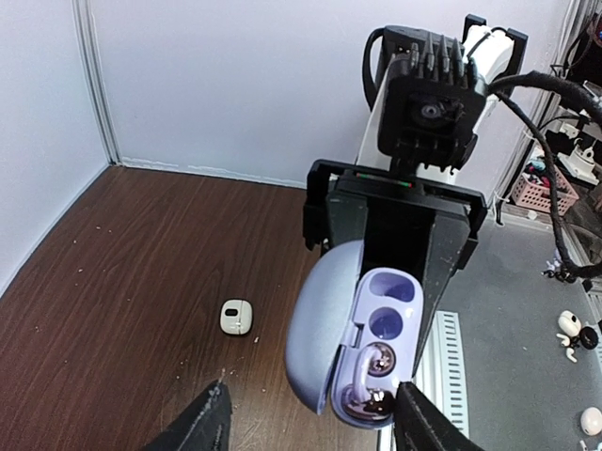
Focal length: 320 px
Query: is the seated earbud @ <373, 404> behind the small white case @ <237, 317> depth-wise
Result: no
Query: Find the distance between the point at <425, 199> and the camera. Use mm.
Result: 151 mm
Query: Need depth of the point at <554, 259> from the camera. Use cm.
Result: 58.6 cm
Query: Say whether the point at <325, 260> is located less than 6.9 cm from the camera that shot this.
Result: no
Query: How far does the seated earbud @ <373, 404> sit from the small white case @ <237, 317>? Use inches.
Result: 14.2 in
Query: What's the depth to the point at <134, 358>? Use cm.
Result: 38.4 cm
